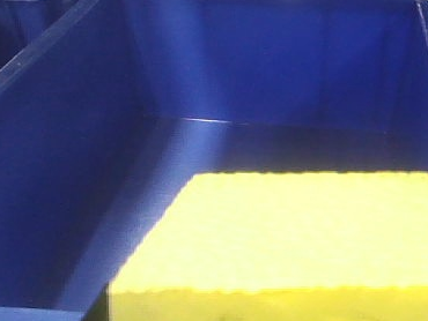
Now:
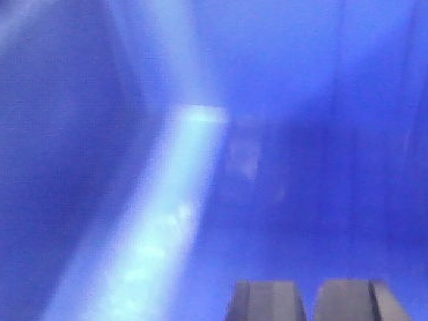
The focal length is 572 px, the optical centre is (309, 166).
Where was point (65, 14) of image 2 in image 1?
[99, 25]
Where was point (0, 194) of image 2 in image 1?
[47, 159]
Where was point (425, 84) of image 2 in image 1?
[398, 90]
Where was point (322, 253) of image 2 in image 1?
hidden
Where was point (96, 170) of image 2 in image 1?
[118, 160]
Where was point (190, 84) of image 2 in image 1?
[198, 92]
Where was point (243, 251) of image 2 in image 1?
hidden
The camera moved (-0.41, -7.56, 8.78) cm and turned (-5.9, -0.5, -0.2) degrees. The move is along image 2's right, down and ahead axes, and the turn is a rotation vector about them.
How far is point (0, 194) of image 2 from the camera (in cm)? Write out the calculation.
Same point in image 1: (47, 159)
Lens distortion: small
Corrected for the turn = (47, 159) rotated by (5.9, 0.5, 0.2) degrees = (51, 99)
Disparity in y = 99 - 194 = -95 px
Pixels from centre = 99 - 166 = -67 px
Depth = (focal length * move down - pixels from centre * move ahead) / disparity = (572 * (-7.56) - (-67) * 8.78) / (-95) = (-4324.32 - (-588.26)) / (-95) = -3736.06 / (-95) = 39.3 cm
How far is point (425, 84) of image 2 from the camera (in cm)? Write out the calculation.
Same point in image 1: (398, 90)
Lens distortion: small
Corrected for the turn = (398, 90) rotated by (5.9, 0.5, 0.2) degrees = (405, 29)
Disparity in y = 29 - 84 = -55 px
Pixels from centre = 29 - 166 = -137 px
Depth = (focal length * move down - pixels from centre * move ahead) / disparity = (572 * (-7.56) - (-137) * 8.78) / (-55) = (-4324.32 - (-1202.86)) / (-55) = -3121.46 / (-55) = 56.8 cm
